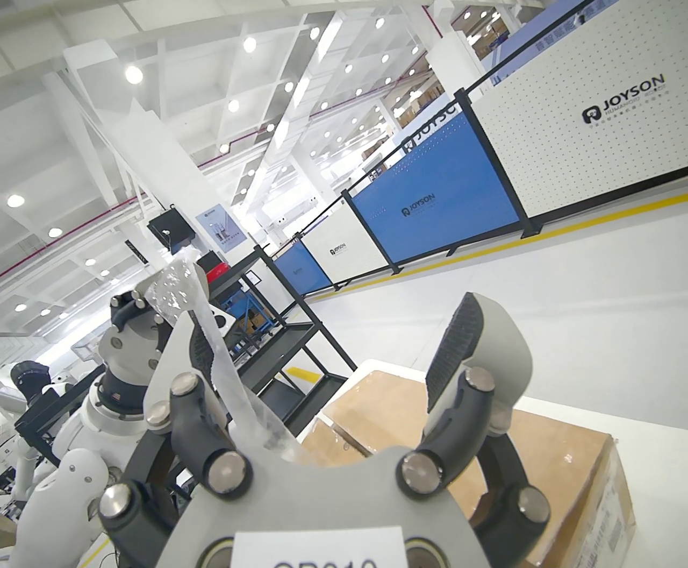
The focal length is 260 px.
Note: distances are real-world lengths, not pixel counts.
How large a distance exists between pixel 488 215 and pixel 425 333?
3.771 feet

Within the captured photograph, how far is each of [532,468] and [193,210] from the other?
4.30 m

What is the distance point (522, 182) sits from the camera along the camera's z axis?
70.35 inches

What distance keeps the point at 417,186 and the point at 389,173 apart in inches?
11.35

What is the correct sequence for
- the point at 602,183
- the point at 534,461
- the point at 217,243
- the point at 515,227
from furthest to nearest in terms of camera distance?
the point at 217,243 > the point at 515,227 > the point at 602,183 > the point at 534,461

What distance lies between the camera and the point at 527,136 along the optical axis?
160.3 cm

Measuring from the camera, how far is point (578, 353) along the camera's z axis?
39.54 inches

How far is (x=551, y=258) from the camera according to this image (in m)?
1.56

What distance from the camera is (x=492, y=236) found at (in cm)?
216.4

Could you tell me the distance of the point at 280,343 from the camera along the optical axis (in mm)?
1092

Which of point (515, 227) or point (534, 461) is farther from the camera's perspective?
point (515, 227)

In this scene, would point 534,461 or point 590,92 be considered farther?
point 590,92

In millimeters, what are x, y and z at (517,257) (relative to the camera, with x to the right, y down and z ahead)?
(1280, -192, 1800)

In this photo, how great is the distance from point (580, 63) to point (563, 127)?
0.34 metres

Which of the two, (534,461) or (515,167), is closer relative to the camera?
(534,461)

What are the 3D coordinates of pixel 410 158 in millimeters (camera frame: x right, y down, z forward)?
(624, -1062, 2147)

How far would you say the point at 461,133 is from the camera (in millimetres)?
1829

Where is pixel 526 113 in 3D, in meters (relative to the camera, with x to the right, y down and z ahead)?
(1.201, -1.087, 1.533)

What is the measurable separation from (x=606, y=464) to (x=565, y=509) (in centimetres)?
5.2

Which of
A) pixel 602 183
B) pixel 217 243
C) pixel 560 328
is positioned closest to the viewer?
pixel 560 328

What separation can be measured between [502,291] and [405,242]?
1234 mm

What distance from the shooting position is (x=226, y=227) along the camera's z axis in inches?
148.71

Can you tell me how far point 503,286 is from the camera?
164.7cm
